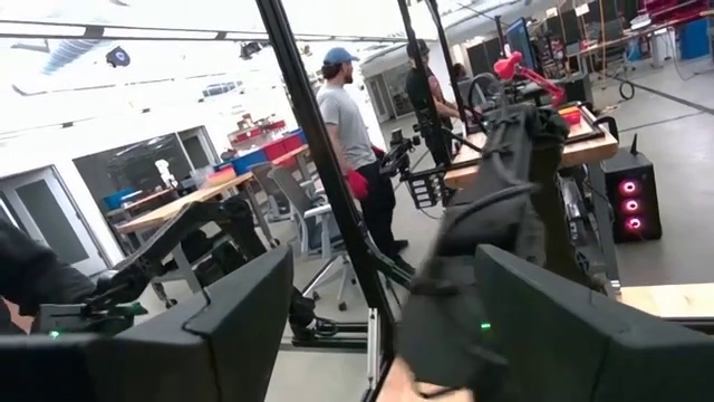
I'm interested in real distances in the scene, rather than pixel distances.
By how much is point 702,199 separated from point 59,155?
5.817 metres

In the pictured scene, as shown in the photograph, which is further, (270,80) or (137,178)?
(270,80)

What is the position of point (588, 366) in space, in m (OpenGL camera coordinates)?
(0.041, -0.030, -0.063)

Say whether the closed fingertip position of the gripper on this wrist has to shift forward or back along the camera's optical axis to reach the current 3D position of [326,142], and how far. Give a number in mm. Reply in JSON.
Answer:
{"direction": "forward", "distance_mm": 560}

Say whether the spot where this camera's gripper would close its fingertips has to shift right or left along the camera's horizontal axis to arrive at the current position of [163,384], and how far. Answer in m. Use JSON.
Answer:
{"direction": "left", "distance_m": 0.035}

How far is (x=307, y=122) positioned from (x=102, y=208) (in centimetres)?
466.7

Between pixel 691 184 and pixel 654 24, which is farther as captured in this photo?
pixel 654 24

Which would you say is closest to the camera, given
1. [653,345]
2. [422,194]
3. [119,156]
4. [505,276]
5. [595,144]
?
[653,345]

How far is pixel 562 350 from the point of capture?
0.070 meters

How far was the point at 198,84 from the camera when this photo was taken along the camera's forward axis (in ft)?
15.614

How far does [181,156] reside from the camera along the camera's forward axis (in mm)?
4690

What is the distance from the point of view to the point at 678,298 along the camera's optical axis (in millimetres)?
635

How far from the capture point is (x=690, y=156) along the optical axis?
292.7 cm

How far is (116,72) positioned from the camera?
13.954 ft

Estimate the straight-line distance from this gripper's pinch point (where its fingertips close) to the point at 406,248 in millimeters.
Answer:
3106

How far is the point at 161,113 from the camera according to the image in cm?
455.1

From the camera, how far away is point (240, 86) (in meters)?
5.017

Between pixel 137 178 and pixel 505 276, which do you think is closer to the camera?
pixel 505 276

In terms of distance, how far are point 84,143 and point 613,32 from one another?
22.064ft

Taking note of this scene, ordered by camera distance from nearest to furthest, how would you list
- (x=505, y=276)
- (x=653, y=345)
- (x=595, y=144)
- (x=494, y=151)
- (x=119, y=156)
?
1. (x=653, y=345)
2. (x=505, y=276)
3. (x=494, y=151)
4. (x=595, y=144)
5. (x=119, y=156)

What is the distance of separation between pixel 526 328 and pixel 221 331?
0.212 ft

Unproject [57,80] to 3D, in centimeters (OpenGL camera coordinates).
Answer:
(-325.8, 128.0, -393.2)

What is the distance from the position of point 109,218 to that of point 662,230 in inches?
206.49

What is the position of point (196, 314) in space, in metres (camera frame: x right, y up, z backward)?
(-0.028, -0.021, -0.064)

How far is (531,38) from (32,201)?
529.5 centimetres

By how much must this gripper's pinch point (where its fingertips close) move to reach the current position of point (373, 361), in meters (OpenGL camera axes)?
(0.025, -0.306, -0.611)

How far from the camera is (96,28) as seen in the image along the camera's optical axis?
8.101 ft
